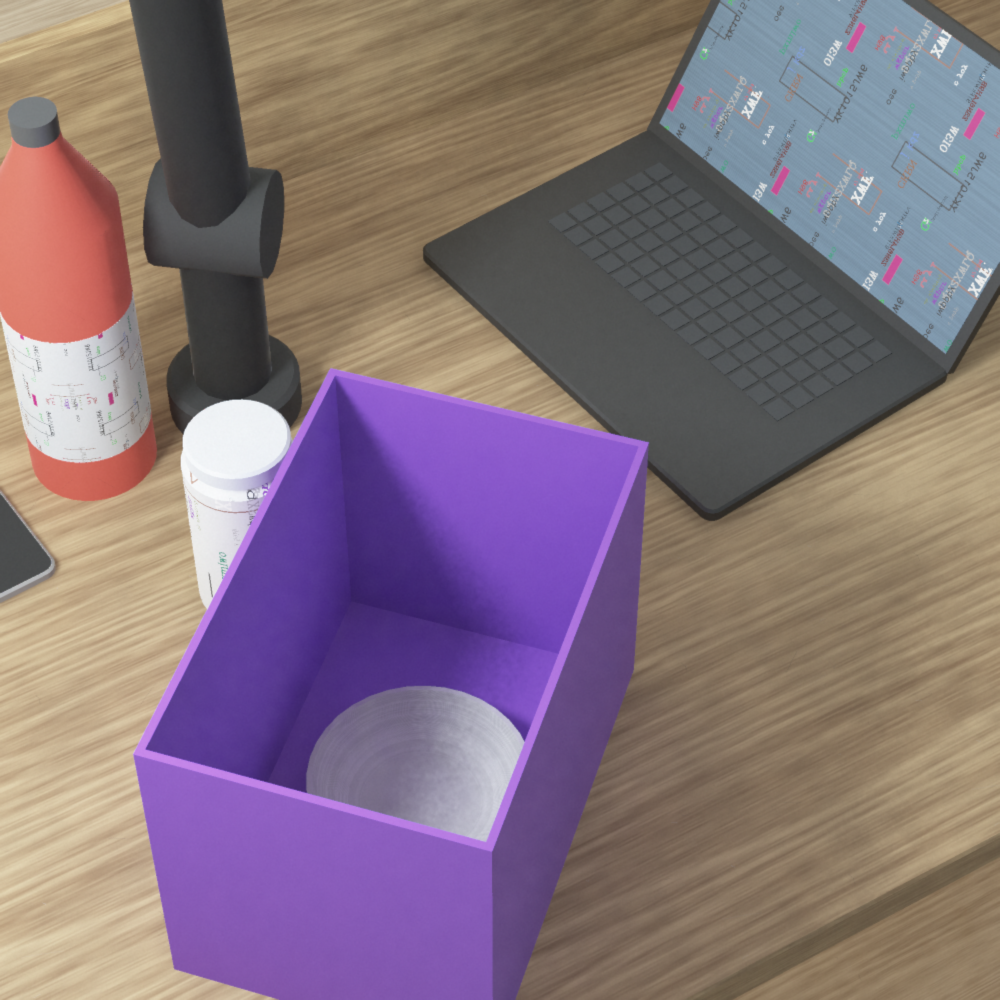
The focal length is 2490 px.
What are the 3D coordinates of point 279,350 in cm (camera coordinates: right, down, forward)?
(-15.7, -10.7, 177.9)

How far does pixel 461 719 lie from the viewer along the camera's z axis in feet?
5.187

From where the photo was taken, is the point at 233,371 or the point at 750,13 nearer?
the point at 233,371

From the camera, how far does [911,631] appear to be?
165.5 cm

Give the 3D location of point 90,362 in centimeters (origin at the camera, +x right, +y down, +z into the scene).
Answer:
(-26.9, -9.0, 163.4)

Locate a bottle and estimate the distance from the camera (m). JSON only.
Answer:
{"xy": [70, 314], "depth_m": 1.597}

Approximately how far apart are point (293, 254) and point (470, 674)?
0.426 meters

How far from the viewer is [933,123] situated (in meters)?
1.793

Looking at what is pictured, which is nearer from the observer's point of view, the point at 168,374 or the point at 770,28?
the point at 168,374

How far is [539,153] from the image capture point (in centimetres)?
197.3

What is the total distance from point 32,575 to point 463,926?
47.9 cm

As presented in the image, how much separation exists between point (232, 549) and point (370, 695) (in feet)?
0.431

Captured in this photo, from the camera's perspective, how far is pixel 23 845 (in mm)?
1544

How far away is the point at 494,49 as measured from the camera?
77.69 inches

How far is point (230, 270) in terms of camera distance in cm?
164.3

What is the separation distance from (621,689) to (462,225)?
0.459 meters

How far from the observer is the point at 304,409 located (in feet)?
5.870

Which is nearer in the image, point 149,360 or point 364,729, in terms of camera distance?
point 364,729
